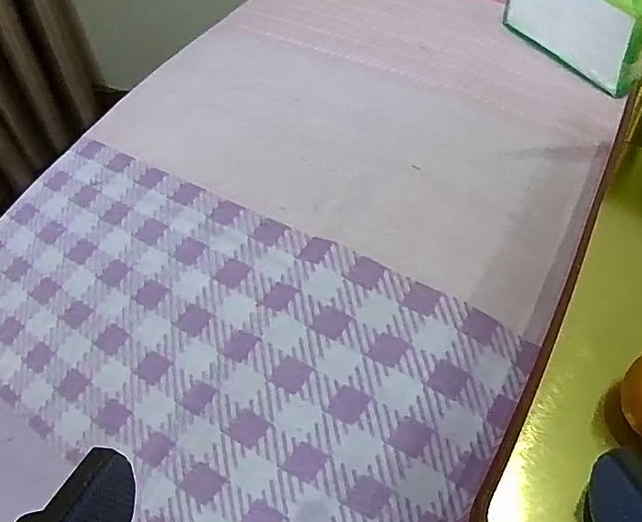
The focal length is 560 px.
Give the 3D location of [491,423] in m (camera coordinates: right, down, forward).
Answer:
(0.062, 0.059, 0.191)

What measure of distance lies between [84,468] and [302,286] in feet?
0.483

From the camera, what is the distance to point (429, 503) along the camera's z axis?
0.581 ft

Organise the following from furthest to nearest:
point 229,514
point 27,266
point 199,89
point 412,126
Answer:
1. point 199,89
2. point 412,126
3. point 27,266
4. point 229,514

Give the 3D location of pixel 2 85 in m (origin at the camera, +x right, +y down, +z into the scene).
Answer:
(-0.592, -0.330, 0.882)

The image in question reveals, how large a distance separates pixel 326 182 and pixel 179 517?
0.164m

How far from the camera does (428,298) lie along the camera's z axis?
0.733 feet

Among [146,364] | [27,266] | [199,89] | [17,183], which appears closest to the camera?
[146,364]

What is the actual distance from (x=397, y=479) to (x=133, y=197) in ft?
0.616

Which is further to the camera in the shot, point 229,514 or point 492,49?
point 492,49

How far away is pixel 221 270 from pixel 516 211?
0.136 meters

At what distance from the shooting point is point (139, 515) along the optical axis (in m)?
0.183

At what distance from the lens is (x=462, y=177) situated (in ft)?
0.859

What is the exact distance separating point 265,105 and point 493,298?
169 millimetres

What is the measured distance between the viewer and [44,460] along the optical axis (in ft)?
0.652

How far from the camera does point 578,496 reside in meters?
0.171

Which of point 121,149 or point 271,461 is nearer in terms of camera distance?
point 271,461

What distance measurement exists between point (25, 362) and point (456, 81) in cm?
27.1

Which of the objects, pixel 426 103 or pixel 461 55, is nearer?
pixel 426 103

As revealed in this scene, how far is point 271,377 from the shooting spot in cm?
21.1

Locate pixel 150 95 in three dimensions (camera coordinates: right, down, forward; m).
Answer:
(-0.106, -0.102, 0.325)

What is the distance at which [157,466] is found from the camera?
7.63 inches

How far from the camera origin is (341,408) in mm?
200
